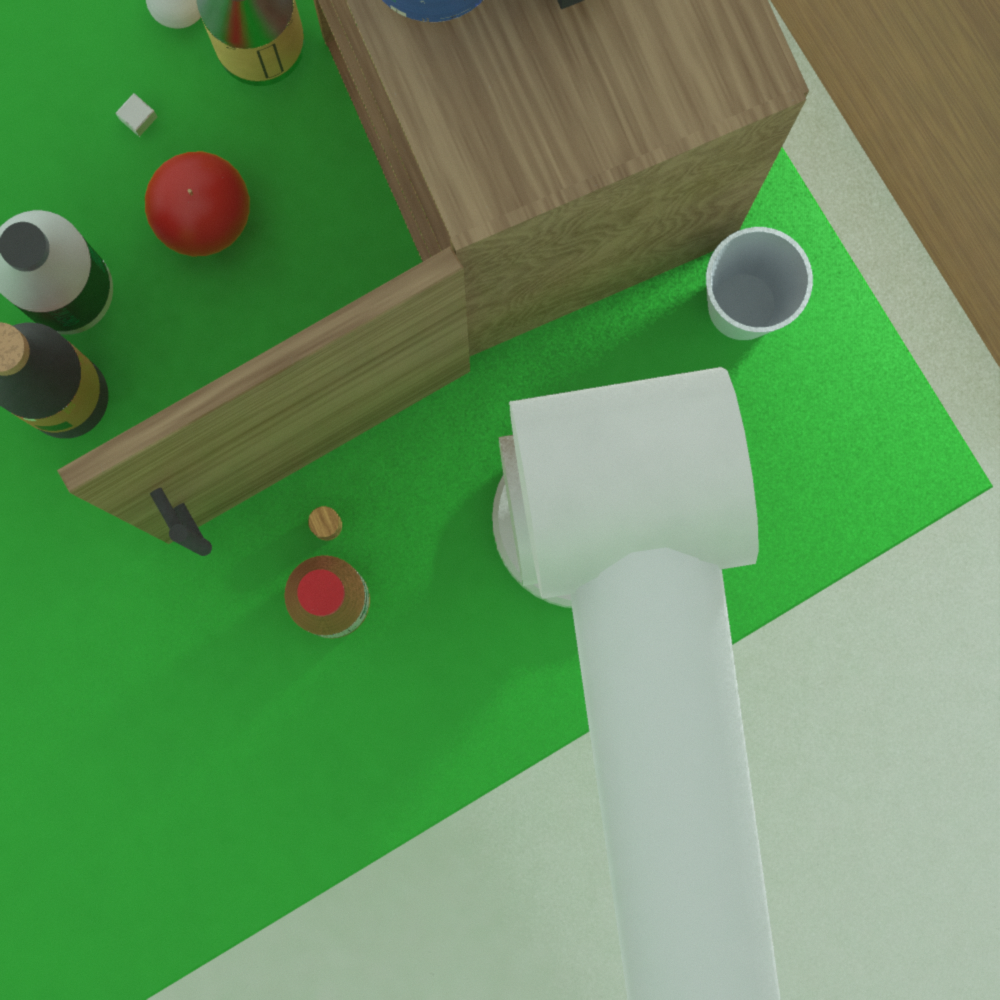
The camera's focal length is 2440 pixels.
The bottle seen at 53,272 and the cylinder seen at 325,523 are 0.25 meters apart.
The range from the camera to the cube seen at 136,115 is 1.71 meters.
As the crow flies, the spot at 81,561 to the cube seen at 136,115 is 0.31 meters.
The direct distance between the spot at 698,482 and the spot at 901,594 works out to 1.38 meters.
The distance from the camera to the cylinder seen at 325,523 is 1.67 meters.
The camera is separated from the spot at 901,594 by 2.44 meters.
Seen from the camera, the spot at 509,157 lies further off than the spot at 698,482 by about 0.21 meters.
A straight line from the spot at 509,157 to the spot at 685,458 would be 0.28 meters long.
